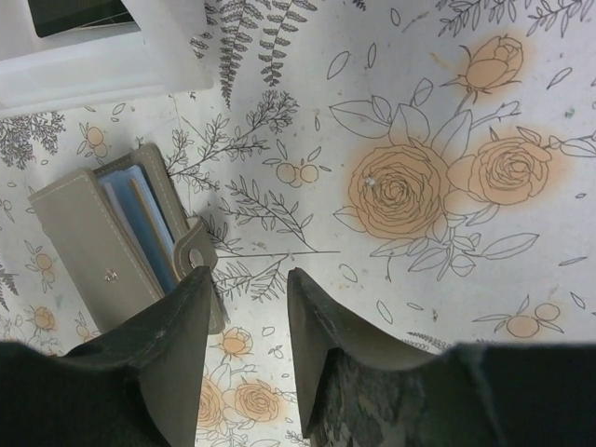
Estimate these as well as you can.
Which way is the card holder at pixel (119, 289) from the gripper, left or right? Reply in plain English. The card holder at pixel (119, 289) is positioned to the gripper's left.
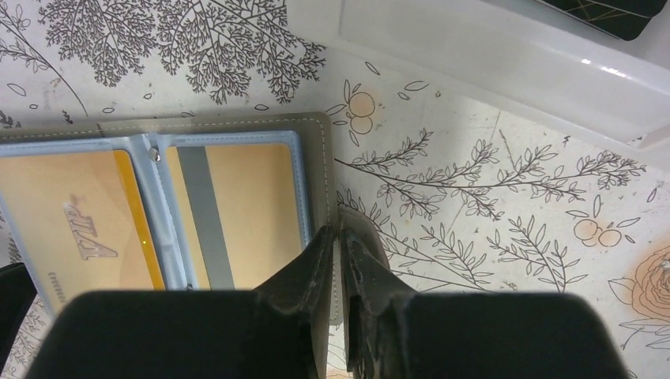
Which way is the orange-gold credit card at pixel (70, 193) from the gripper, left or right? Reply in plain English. The orange-gold credit card at pixel (70, 193) is positioned to the gripper's left.
